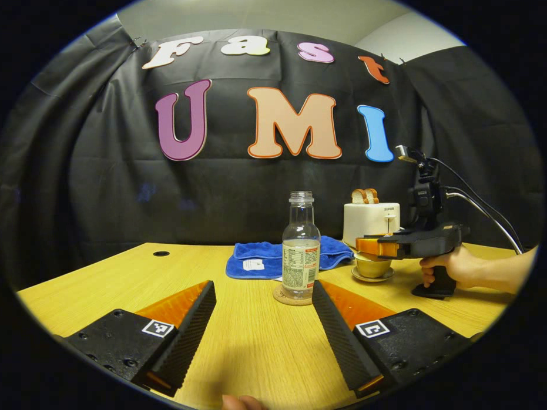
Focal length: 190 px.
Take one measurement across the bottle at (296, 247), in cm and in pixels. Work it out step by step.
Physical size ~ 5.8 cm
Edges: (282, 245), (320, 251)
Apparent size = sqrt((320 - 282)**2 + (251 - 245)**2) = 38 px
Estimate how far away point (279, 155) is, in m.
0.605
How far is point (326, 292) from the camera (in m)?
0.117
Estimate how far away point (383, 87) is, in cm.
64.1
